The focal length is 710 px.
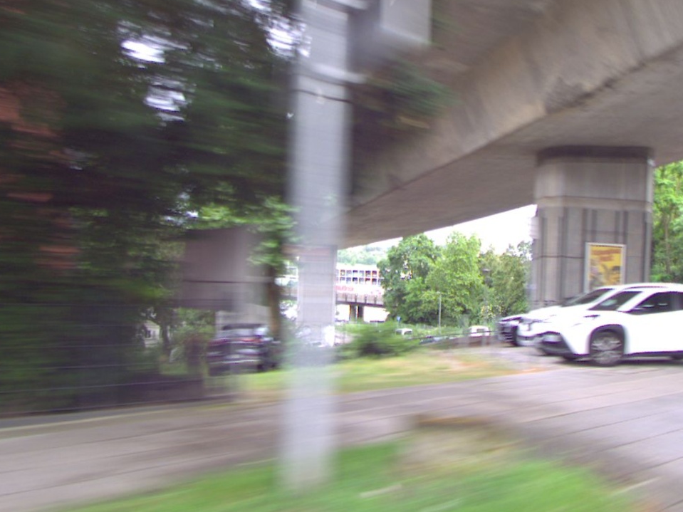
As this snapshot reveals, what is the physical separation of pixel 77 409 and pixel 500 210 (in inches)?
1593

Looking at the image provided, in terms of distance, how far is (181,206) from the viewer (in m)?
8.48

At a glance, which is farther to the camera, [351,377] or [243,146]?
[351,377]

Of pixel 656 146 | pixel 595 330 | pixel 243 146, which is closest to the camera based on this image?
pixel 243 146

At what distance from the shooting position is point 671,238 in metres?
45.3

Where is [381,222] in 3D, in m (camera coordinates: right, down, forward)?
(3.01, -2.41, 53.51)

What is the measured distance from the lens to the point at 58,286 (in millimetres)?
7015

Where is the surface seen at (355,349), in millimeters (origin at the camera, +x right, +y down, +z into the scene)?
(377, 2337, 18330)

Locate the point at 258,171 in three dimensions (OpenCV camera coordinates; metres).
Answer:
(-1.18, -1.15, 10.14)

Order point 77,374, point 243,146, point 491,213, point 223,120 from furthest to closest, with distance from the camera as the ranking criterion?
point 491,213, point 77,374, point 243,146, point 223,120

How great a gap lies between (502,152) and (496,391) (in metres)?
17.8

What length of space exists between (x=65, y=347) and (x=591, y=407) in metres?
5.86

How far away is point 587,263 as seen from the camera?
23.8m

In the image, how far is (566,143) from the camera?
23948 mm

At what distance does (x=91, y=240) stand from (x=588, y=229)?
19872 mm

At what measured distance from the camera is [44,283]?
22.6 ft

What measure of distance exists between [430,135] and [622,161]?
1886 cm

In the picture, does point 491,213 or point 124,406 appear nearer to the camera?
point 124,406

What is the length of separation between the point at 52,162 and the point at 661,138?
21.4 meters

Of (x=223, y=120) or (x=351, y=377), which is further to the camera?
(x=351, y=377)

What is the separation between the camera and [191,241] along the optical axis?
312 inches

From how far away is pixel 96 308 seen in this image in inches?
292

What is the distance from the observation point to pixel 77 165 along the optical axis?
751 cm
